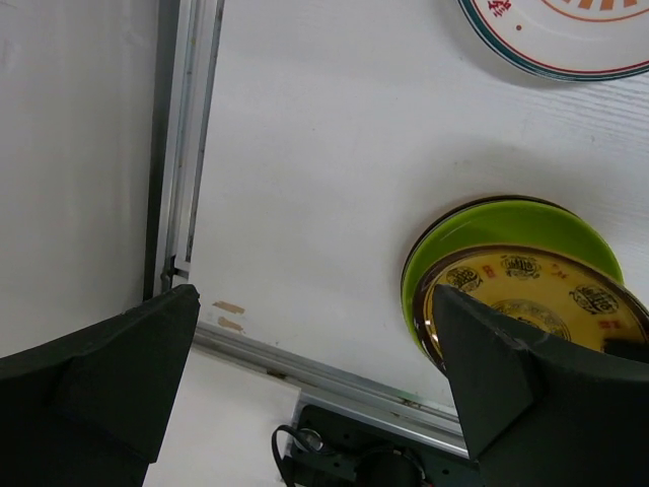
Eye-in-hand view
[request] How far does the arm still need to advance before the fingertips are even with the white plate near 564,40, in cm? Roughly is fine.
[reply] 17 centimeters
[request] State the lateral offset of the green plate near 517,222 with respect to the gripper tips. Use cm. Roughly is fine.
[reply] 14 centimeters right
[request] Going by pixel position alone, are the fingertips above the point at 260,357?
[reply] yes
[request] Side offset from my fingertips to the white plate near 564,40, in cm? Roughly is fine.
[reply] 15 centimeters right
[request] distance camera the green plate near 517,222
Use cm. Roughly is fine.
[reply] 27 centimeters
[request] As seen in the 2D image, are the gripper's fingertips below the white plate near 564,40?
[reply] yes
